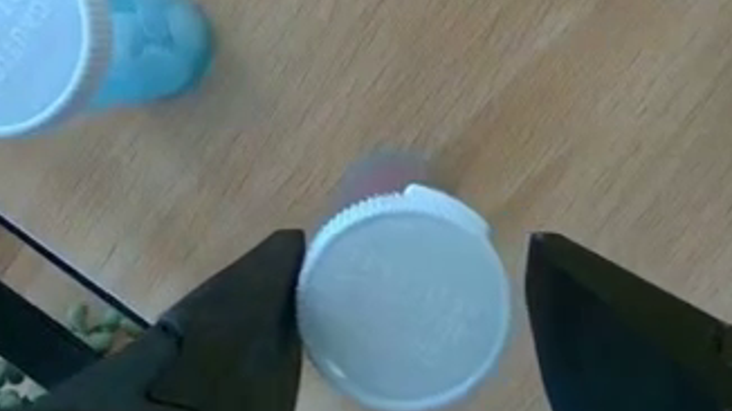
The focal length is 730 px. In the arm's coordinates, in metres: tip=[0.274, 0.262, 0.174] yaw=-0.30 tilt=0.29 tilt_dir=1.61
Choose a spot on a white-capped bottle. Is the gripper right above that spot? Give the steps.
White-capped bottle: at (405, 299)
Where the gripper would land: (431, 267)
Error right in the image ≈ -0.003 m
Error up in the image ≈ 0.001 m
Image right, in the arm's axes = (cos(yaw), sin(yaw)) = (cos(-0.30), sin(-0.30)) = (0.955, -0.296)
Image up, in the arm's axes = (-sin(yaw), cos(yaw)) = (0.296, 0.955)
Move = error right × image right + error up × image up = -0.003 × (0.955, -0.296) + 0.001 × (0.296, 0.955) = (-0.003, 0.002) m
Goal = tip + move = (0.274, 0.262) + (-0.003, 0.002) = (0.271, 0.264) m
Length of the move = √((-0.003)² + 0.002²) = 0.004 m
Lined up (within 0.02 m)? 0.004 < 0.02, so yes
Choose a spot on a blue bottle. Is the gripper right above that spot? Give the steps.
Blue bottle: at (25, 28)
Where the gripper would land: (431, 267)
Error right in the image ≈ -0.048 m
Error up in the image ≈ 0.034 m
Image right, in the arm's axes = (cos(yaw), sin(yaw)) = (cos(-0.30), sin(-0.30)) = (0.955, -0.296)
Image up, in the arm's axes = (-sin(yaw), cos(yaw)) = (0.296, 0.955)
Move = error right × image right + error up × image up = -0.048 × (0.955, -0.296) + 0.034 × (0.296, 0.955) = (-0.036, 0.047) m
Goal = tip + move = (0.274, 0.262) + (-0.036, 0.047) = (0.238, 0.309) m
Length of the move = √((-0.036)² + 0.047²) = 0.059 m
Lined up (within 0.02 m)? 0.059 ≥ 0.02, so no
